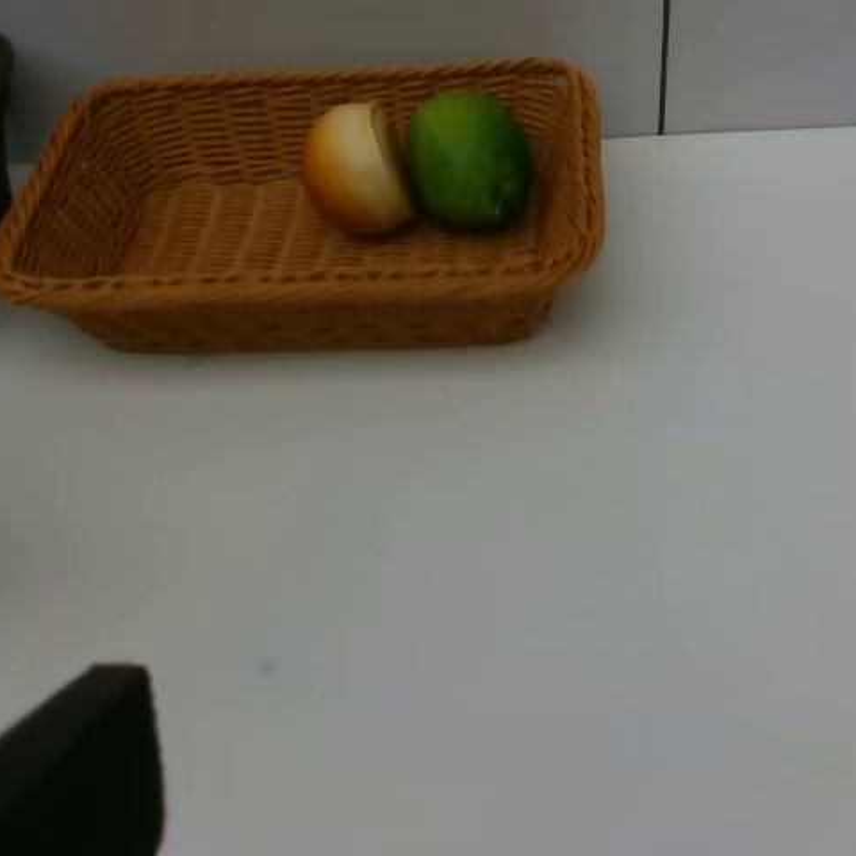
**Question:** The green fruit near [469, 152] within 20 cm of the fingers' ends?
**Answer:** no

